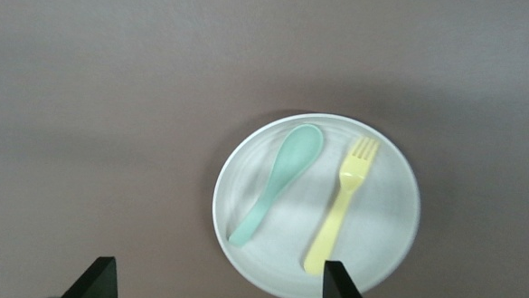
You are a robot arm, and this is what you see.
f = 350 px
<question>Work out whether, in its camera frame, the gripper shifts up or down to point straight at the spoon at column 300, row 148.</question>
<answer>up</answer>
<question>In this image, how far are the gripper's fingertips from the fork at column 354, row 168? (in cm) Round it.</question>
<answer>22cm</answer>
<question>Which way to the spoon from the tool tip, left or right?</question>
<answer>right</answer>
<question>From the jaws, how far left or right is the plate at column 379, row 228? (in cm) Round it.</question>
<answer>15cm right</answer>
<question>what depth is the plate at
(in cm) Round it.</question>
<answer>36cm</answer>
<question>What's the along-axis gap between the gripper tips and the spoon? (in cm) Round it.</question>
<answer>18cm</answer>
